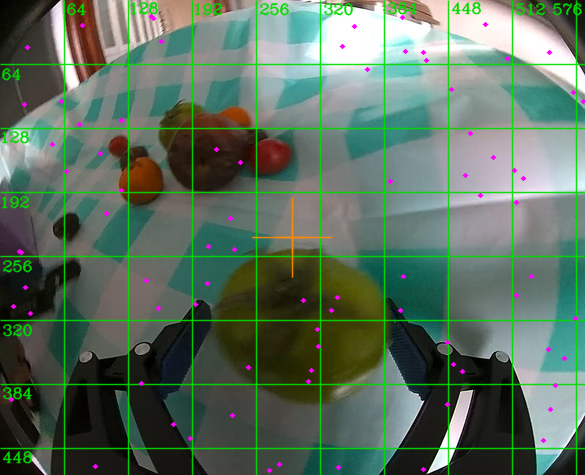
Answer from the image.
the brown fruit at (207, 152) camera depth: 0.165 m
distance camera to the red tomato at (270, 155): 0.188 m
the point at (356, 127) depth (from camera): 0.161 m
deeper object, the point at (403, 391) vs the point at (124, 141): the point at (124, 141)
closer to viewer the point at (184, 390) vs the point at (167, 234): the point at (184, 390)
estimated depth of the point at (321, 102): 0.233 m
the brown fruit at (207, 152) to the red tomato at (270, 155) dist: 0.055 m
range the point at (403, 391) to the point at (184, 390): 0.134 m
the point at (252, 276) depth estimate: 0.100 m
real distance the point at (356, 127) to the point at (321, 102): 0.106 m
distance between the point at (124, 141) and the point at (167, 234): 0.219 m
